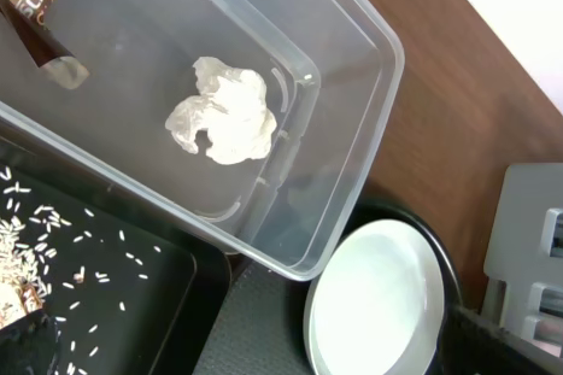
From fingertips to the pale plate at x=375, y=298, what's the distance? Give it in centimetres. Approx. 34.2 cm.
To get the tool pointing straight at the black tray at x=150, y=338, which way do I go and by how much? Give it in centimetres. 7.4 cm left; 15.1 cm down.
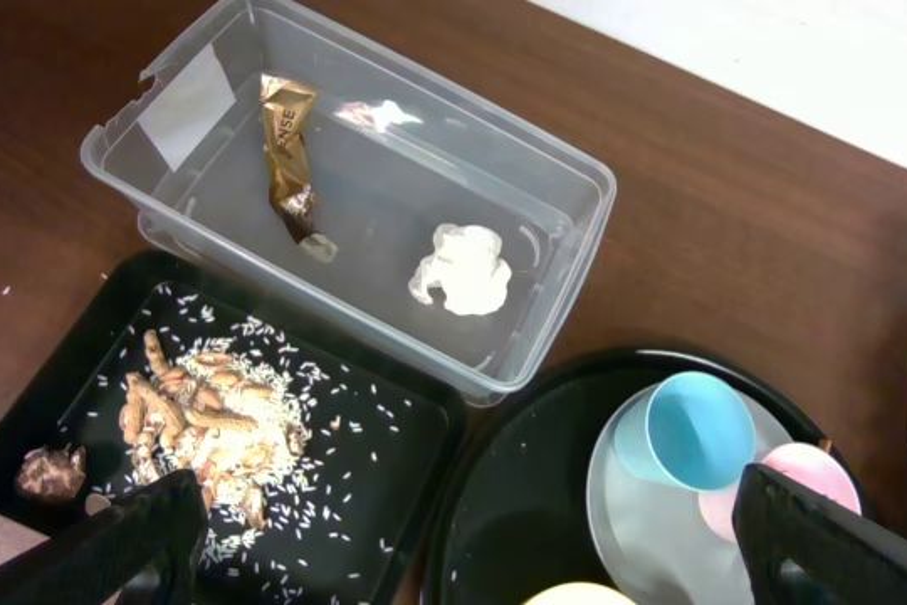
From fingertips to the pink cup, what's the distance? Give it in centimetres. Approx. 34.9 cm.
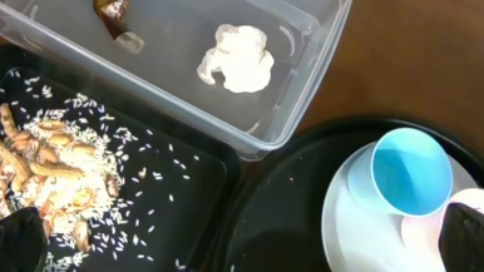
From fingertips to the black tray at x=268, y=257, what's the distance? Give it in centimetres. Approx. 33.4 cm.
